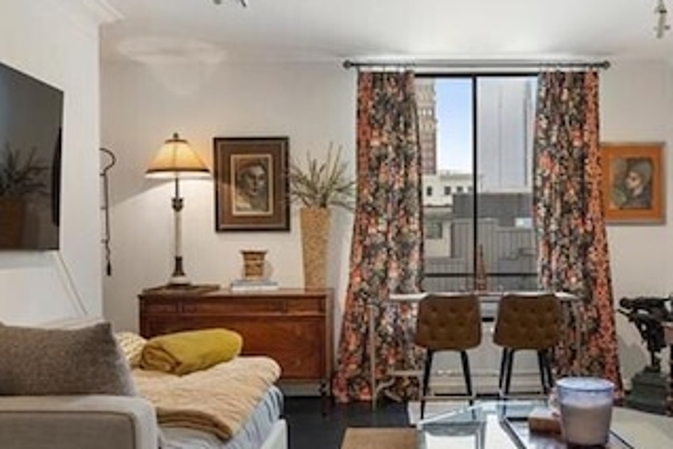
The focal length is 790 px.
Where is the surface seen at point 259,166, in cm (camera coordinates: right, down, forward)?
(-58, -43, 620)

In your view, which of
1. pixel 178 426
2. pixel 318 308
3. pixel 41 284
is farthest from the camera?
pixel 318 308

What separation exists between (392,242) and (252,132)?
4.49ft

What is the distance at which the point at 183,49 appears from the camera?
6.02 m

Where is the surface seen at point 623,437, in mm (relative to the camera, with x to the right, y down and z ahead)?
(1143, 845, 3019)

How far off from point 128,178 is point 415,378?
2.67 m

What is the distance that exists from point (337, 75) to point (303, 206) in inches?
41.4

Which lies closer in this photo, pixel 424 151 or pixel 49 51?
pixel 49 51

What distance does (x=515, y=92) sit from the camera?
6.32 metres

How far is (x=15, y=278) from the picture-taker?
3.94 metres

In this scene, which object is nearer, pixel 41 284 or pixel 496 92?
pixel 41 284

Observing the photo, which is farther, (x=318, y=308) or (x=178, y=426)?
(x=318, y=308)

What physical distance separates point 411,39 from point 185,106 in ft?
6.01

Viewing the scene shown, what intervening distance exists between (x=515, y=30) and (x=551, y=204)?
1.36m

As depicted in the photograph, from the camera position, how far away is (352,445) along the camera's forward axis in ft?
14.7

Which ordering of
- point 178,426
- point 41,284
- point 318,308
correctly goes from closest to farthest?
1. point 178,426
2. point 41,284
3. point 318,308

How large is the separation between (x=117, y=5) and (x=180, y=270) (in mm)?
1927

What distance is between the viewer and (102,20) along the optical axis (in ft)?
16.7

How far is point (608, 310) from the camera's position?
5845 mm

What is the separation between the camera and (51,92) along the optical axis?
4.15 metres

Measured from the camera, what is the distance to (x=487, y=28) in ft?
17.4

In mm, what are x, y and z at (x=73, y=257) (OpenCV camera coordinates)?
(-1486, 197, 4652)

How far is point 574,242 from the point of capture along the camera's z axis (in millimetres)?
5918
